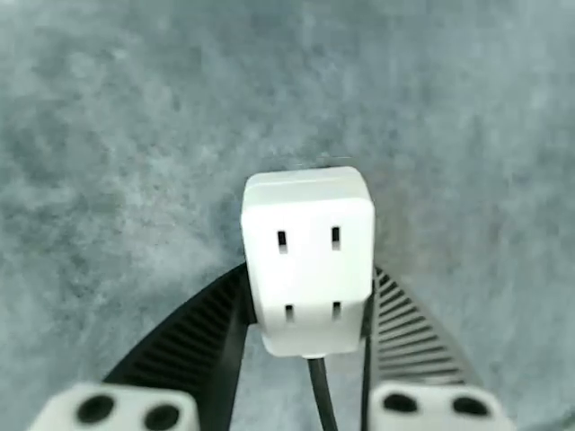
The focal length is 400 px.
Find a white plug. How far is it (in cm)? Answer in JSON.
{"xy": [308, 220], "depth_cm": 9.5}
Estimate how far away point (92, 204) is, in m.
0.101
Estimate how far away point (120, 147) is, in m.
0.093
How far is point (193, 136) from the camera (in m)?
0.093
